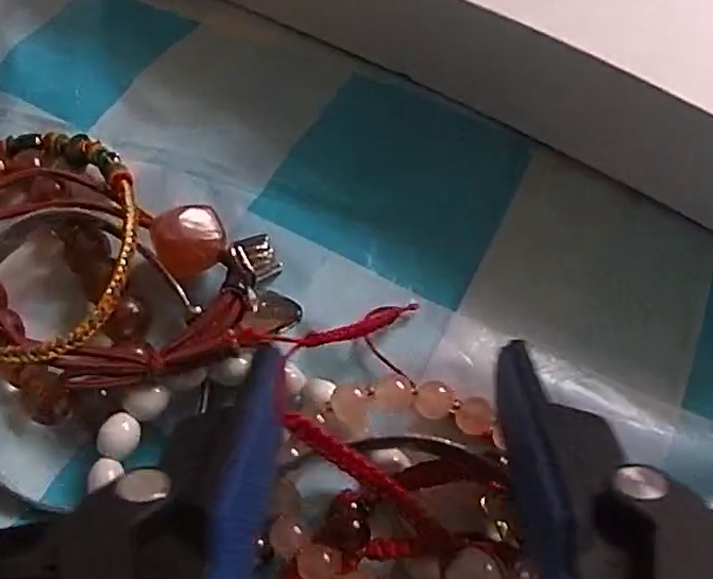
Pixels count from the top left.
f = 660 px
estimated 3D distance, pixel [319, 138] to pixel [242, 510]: 113 mm.
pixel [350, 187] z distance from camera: 164 mm.
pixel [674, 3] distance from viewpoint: 200 mm.
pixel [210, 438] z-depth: 91 mm.
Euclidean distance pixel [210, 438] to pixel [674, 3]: 213 mm.
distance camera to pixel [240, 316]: 135 mm.
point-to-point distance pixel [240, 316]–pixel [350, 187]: 49 mm.
